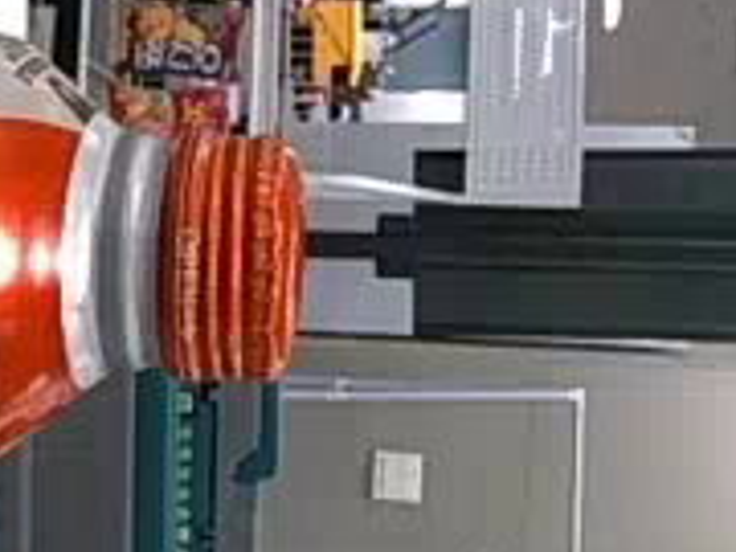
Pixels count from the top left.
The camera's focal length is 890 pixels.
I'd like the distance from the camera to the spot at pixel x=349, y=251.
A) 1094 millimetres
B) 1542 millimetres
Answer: B) 1542 millimetres
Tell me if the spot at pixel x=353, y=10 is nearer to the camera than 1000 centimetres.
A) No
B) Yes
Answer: B) Yes
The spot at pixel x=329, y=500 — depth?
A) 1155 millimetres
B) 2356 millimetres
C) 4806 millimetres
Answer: B) 2356 millimetres
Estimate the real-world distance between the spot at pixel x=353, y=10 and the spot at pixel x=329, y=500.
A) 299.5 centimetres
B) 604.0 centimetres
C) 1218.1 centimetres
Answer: B) 604.0 centimetres
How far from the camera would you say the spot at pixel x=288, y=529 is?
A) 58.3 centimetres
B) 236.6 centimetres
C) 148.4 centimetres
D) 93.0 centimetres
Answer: B) 236.6 centimetres
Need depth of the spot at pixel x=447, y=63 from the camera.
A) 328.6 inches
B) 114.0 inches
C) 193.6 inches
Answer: A) 328.6 inches
